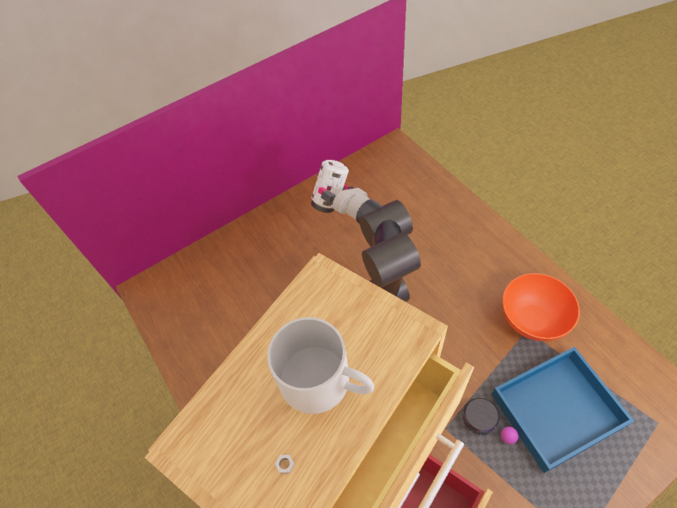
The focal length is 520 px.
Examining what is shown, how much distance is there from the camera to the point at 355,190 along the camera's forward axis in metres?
1.357

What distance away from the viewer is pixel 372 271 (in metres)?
1.179

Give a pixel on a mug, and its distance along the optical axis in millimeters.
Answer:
(311,365), 671 millimeters

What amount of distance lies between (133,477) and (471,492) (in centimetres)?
156.7

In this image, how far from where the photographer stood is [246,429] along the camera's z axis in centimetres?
63.5

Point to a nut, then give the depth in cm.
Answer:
(281, 460), 60.6 cm

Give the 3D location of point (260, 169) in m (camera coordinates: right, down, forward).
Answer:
(-0.245, -0.263, 1.612)

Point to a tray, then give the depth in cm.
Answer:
[560,409], 129.1 cm

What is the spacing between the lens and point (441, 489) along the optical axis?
1.193 m

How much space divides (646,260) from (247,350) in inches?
96.55

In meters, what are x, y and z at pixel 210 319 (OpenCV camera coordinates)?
(-0.373, 0.191, 1.501)

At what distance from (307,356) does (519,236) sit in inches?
43.53

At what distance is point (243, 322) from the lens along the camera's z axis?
58.62 inches

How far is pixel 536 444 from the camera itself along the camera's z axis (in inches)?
49.17

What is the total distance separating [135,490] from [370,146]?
1657mm

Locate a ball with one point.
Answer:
(509, 435)

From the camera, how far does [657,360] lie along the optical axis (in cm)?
134.7

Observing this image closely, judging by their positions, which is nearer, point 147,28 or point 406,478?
point 406,478

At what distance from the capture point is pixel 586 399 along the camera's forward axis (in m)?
1.300

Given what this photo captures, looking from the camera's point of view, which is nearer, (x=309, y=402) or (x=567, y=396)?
(x=309, y=402)

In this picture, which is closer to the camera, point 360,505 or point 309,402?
point 309,402
